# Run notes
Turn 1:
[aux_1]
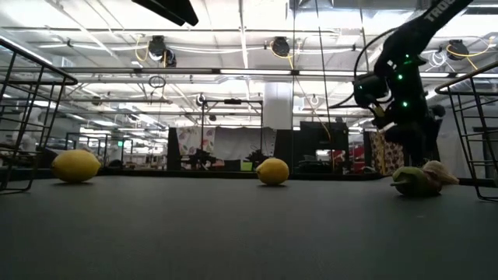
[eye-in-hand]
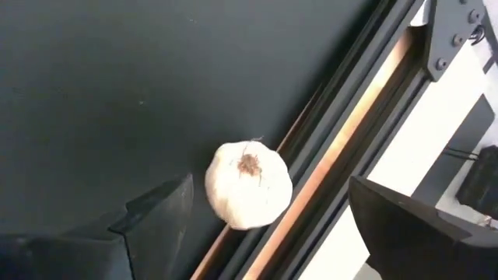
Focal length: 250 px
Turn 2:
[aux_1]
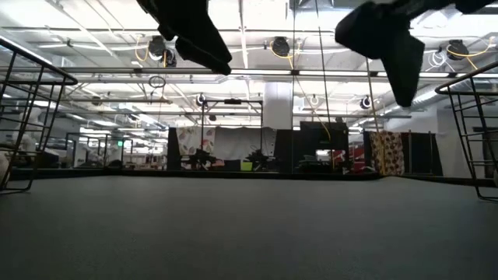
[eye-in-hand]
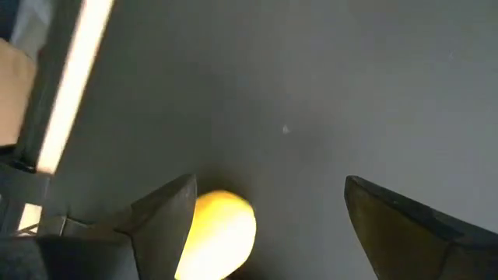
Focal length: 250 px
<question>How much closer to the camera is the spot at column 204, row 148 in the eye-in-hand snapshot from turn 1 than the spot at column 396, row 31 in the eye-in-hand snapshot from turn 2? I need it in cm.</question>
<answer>2.5 centimeters.</answer>
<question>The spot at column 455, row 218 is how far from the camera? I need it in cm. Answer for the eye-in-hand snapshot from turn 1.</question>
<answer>6.9 centimeters.</answer>
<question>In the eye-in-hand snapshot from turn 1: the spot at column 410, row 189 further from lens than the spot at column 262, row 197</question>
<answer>Yes.</answer>
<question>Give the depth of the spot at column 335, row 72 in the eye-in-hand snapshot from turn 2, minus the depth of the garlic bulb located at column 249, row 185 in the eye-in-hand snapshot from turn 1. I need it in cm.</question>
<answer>5.6 centimeters.</answer>
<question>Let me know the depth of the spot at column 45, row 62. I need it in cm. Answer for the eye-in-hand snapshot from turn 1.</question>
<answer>10.9 centimeters.</answer>
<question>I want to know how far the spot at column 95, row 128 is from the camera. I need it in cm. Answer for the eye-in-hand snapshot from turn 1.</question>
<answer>12.5 centimeters.</answer>
